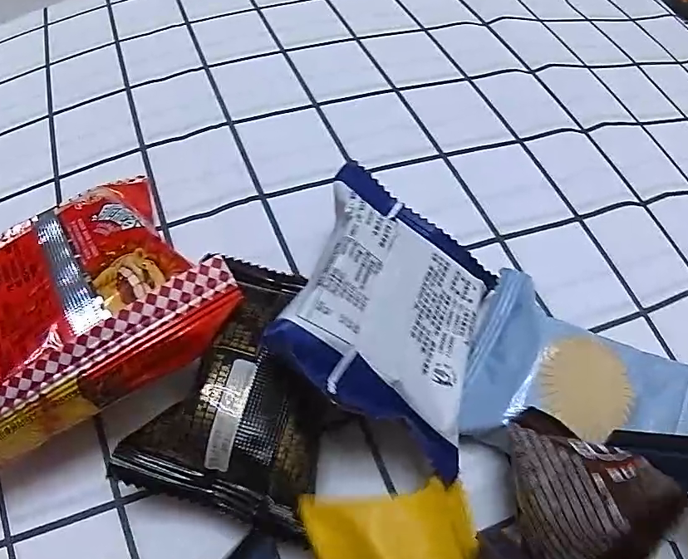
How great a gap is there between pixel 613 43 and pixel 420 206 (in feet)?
0.633

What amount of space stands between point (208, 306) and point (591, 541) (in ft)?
0.371

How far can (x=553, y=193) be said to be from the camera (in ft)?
0.796

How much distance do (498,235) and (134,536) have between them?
16.1 centimetres

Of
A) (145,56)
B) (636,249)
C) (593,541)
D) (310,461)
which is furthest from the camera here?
(145,56)

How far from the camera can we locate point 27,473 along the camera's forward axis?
16.5cm

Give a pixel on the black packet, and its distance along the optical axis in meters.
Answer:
[237,425], 0.148 meters

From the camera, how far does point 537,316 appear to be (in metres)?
0.187

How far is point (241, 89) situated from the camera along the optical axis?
27.0 centimetres

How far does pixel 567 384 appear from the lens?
0.562 feet

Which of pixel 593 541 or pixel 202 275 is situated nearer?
pixel 593 541

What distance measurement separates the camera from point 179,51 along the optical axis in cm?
28.9

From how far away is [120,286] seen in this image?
155 mm

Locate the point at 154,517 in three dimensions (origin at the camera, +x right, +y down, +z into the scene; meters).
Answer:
(-0.054, 0.065, 0.160)

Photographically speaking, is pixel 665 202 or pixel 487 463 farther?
pixel 665 202

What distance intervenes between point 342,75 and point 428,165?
0.224 feet

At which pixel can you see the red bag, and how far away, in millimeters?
(66, 326), 147 millimeters

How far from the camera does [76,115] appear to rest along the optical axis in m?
0.260

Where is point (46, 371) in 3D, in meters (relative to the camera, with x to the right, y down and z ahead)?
(-0.074, 0.020, 0.141)
